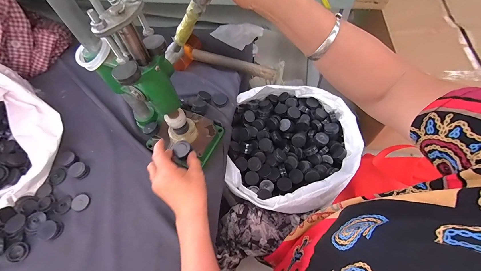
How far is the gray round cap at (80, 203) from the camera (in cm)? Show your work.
Endpoints: (71, 202), (90, 202)
Real size ≈ 3.8 cm
Apparent size = 90 - 71 = 19 px
Focal length ≈ 220 px
Depth = focal length · real size / apparent size = 220 · 3.8 / 19 = 44.0 cm
